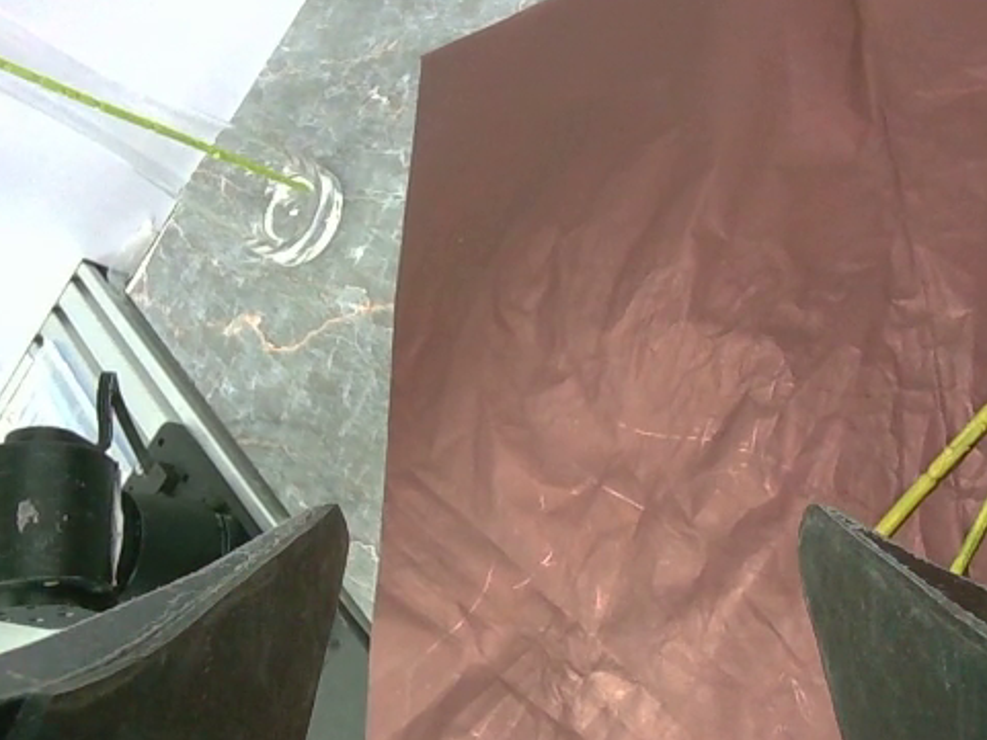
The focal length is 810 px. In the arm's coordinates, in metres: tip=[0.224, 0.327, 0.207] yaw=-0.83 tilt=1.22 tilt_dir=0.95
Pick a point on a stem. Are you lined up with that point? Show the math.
Stem: pixel (54, 85)
Spot straight below the gripper: (816, 594)
Error right in the picture ≈ -0.316 m
Error up in the picture ≈ 0.253 m
Picture right, in the arm's axes = (cos(yaw), sin(yaw)) = (cos(-0.83), sin(-0.83)) = (0.675, -0.738)
Picture up, in the arm's axes = (-sin(yaw), cos(yaw)) = (0.738, 0.675)
Move = error right × picture right + error up × picture up = -0.316 × (0.675, -0.738) + 0.253 × (0.738, 0.675) = (-0.027, 0.404) m
Goal = tip + move = (0.224, 0.327) + (-0.027, 0.404) = (0.197, 0.731) m
Length of the move = √((-0.027)² + 0.404²) = 0.405 m
Lined up (within 0.02 m)? 0.405 ≥ 0.02, so no
